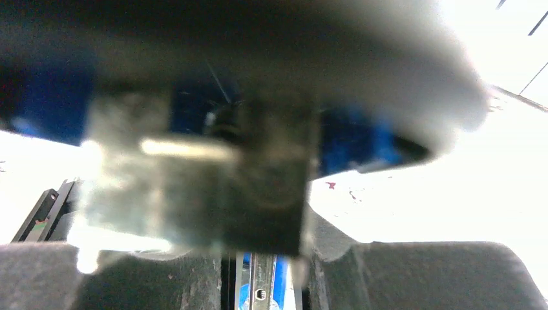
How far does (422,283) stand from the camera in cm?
3.1

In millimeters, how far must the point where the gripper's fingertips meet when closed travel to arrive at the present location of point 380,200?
65

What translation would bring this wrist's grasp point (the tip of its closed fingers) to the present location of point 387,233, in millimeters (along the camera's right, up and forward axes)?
(70, -26, 14)

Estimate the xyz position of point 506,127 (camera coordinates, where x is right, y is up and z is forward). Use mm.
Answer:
(99, 12, 119)

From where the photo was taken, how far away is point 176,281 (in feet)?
0.164

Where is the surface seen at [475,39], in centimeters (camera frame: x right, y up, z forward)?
(8.0, 4.7, 11.1)

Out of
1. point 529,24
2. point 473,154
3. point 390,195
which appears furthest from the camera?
point 390,195

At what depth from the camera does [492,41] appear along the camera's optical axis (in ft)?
0.359

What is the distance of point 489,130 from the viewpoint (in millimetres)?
122

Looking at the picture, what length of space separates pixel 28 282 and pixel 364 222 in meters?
0.159

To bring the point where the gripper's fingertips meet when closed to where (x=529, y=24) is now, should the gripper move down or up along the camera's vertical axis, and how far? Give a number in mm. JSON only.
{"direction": "up", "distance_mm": 68}

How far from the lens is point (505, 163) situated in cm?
12.4

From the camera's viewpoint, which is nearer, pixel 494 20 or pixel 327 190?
pixel 494 20

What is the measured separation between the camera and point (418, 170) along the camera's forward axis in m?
0.141

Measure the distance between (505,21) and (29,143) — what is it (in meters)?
0.391

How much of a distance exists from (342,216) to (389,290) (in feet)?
0.474

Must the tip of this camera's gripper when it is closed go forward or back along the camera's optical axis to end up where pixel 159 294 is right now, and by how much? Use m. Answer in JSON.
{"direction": "back", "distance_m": 0.100}

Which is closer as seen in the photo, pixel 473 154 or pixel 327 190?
pixel 473 154

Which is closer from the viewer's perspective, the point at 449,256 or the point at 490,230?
the point at 449,256

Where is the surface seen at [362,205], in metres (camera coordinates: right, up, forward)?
(0.050, -0.028, 0.162)

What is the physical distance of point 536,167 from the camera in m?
0.120

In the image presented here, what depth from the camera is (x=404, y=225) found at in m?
0.156

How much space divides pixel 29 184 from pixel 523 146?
0.448 meters

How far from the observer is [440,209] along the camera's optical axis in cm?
14.5

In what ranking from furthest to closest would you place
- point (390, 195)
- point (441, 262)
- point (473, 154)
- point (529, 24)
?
point (390, 195), point (473, 154), point (529, 24), point (441, 262)

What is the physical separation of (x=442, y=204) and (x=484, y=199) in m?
0.018

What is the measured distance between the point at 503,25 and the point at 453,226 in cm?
9.5
